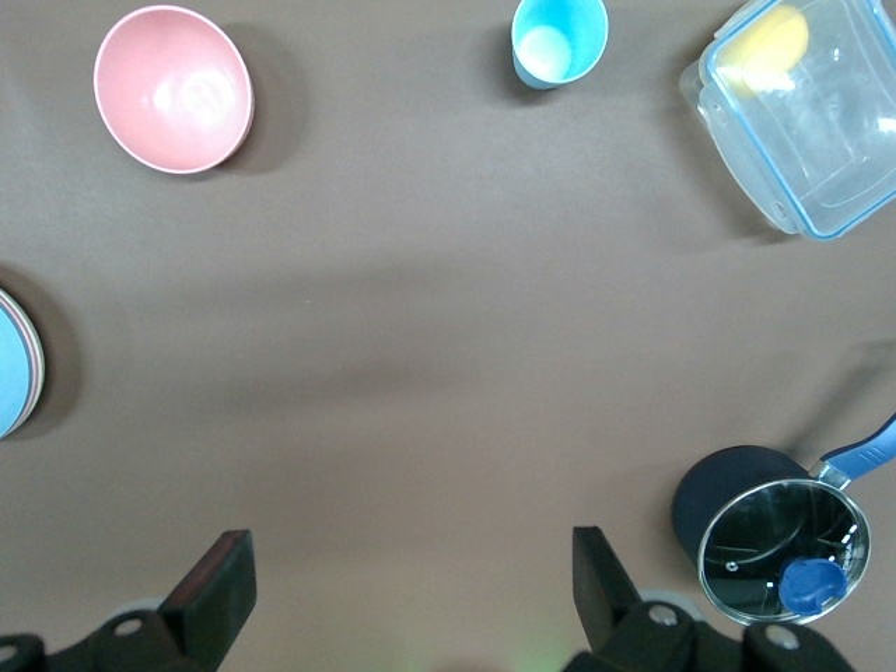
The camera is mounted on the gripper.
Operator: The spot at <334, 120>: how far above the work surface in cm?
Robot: Roughly 0.0 cm
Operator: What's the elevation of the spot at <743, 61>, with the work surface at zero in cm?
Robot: Roughly 5.3 cm
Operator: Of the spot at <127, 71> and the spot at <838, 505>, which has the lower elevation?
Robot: The spot at <127, 71>
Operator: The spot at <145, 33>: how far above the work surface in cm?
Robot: Roughly 3.9 cm
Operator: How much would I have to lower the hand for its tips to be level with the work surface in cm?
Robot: Roughly 41.6 cm
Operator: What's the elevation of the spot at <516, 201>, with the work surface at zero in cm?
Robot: Roughly 0.0 cm
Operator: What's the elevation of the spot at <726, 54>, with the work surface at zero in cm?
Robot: Roughly 5.4 cm
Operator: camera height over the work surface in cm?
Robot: Roughly 56.0 cm
